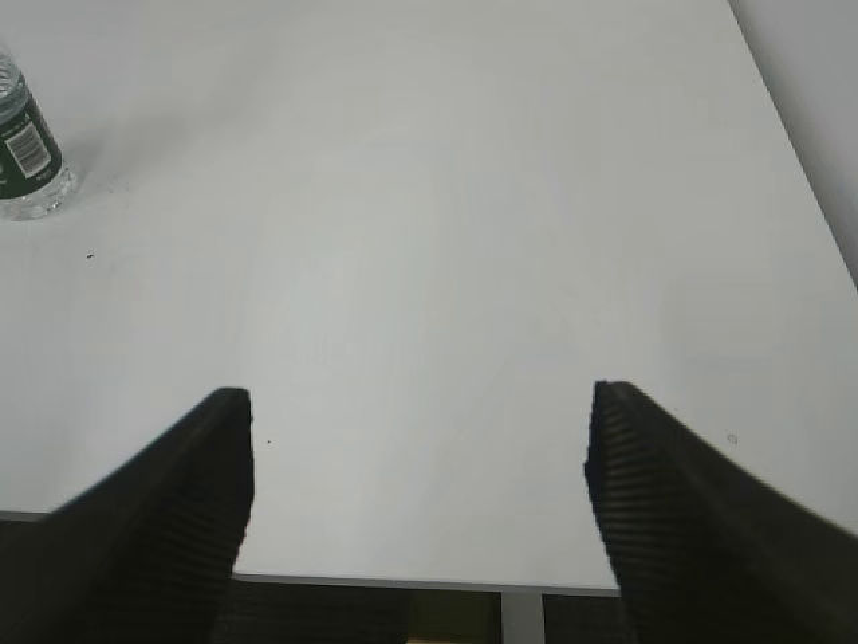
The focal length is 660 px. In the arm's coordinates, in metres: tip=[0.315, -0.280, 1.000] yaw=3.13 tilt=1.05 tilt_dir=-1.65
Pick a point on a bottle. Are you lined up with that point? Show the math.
Bottle: pixel (27, 149)
Where the gripper would land if lowered straight down: (366, 640)
Gap right in the picture: about -0.217 m
Gap up in the picture: about 0.265 m
Picture right, in the arm's axes = (cos(yaw), sin(yaw)) = (cos(3.13), sin(3.13)) = (-1.000, 0.012)
Picture up, in the arm's axes = (-sin(yaw), cos(yaw)) = (-0.012, -1.000)
Move = gap right * picture right + gap up * picture up = -0.217 * (-1.000, 0.012) + 0.265 * (-0.012, -1.000) = (0.214, -0.268) m
Target = tip + move = (0.315, -0.280) + (0.214, -0.268) = (0.529, -0.548) m
Distance to move = sqrt(0.214^2 + (-0.268)^2) = 0.343 m
Lined up (within 0.02 m)? 0.343 >= 0.02, so no
